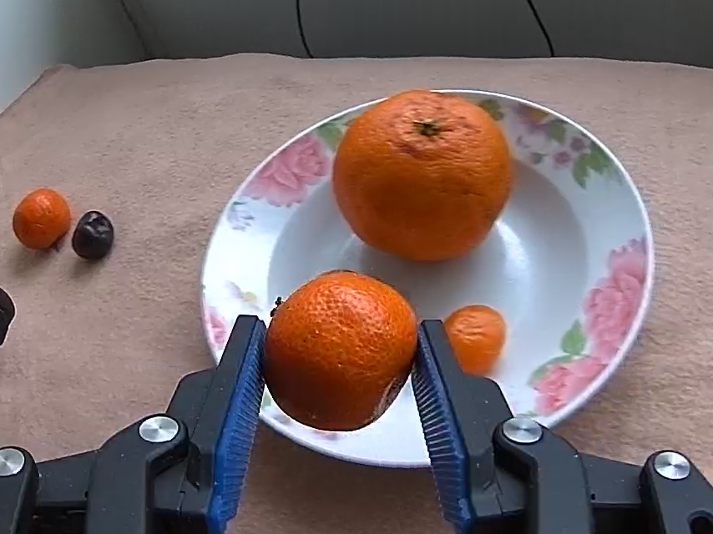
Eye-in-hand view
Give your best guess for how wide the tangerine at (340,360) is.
approx. 3.1 centimeters
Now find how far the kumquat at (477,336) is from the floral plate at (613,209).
approx. 7.5 centimeters
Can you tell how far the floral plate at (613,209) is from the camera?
approx. 17.9 centimeters
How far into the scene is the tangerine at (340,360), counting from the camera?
approx. 9.8 centimeters
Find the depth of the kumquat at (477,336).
approx. 16.3 centimeters
